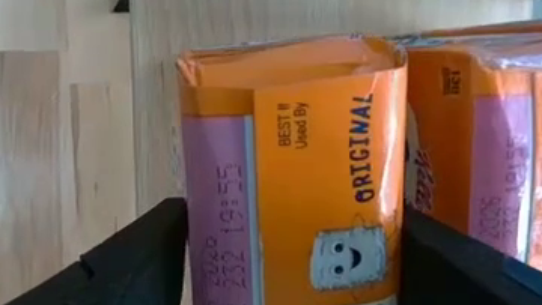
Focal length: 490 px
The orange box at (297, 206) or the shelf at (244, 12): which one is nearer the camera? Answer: orange box
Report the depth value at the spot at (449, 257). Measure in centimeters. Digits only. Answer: 8
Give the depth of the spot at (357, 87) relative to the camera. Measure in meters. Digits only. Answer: 0.08
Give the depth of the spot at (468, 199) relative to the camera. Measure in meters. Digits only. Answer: 0.10
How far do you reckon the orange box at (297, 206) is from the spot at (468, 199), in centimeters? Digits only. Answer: 4
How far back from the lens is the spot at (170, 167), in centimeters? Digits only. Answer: 20
